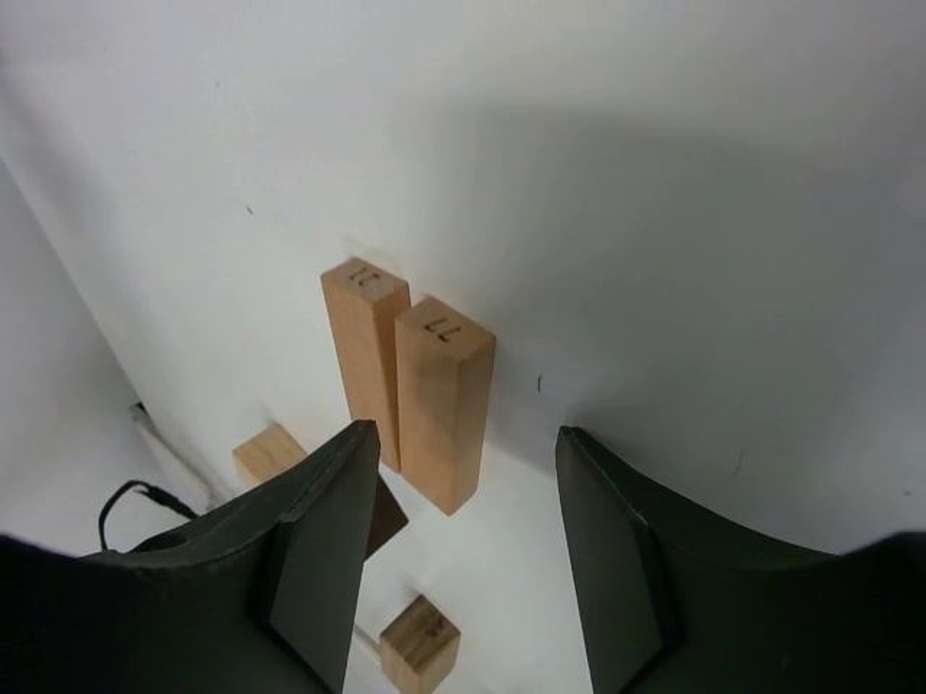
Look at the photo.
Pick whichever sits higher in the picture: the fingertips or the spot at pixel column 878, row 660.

the fingertips

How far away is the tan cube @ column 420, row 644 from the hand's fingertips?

18.3 cm

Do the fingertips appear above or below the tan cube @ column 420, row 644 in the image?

above

